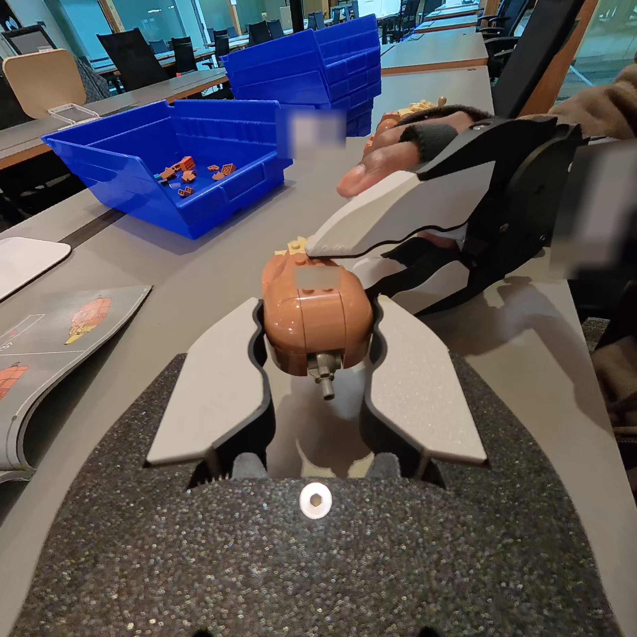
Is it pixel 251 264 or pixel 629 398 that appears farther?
pixel 251 264

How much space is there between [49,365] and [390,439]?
0.869 feet

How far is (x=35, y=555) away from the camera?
14.4 cm

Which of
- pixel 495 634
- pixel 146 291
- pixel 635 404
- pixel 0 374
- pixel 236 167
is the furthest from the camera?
pixel 236 167

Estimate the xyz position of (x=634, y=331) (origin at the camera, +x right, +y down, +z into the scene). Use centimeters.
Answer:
(26.0, 1.1, 22.0)

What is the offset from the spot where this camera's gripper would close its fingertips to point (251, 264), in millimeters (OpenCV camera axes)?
(-73, -50, 154)

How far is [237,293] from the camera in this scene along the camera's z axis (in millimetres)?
269

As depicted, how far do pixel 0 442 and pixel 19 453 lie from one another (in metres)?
0.013

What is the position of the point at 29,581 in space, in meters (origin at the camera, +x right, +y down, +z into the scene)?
(-0.149, 0.135, 0.137)

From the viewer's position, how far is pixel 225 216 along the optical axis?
36.8 centimetres

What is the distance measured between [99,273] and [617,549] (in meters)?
0.473

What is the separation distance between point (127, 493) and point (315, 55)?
66.1cm

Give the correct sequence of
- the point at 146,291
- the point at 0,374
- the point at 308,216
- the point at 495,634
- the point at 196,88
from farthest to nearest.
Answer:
the point at 196,88, the point at 308,216, the point at 146,291, the point at 0,374, the point at 495,634

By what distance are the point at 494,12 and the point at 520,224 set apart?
18.878 ft

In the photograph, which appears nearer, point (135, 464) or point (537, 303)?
point (135, 464)

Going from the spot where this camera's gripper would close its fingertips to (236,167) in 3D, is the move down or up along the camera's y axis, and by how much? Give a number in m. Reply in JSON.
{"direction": "up", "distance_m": 0.258}

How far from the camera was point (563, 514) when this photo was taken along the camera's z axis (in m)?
0.051

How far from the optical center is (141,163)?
26.5 cm

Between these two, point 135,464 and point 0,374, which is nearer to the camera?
point 135,464

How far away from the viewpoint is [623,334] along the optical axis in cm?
23.0

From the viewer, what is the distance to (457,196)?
0.404 ft

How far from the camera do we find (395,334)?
98 mm

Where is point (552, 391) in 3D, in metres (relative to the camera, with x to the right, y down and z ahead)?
(0.149, 0.046, 0.170)

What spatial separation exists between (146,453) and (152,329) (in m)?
0.219

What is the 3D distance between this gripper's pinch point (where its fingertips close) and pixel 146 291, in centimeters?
22.7

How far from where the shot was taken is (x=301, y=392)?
0.624 ft

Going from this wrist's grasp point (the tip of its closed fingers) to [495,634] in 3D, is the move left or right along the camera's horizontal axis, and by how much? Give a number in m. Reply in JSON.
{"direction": "right", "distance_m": 0.025}
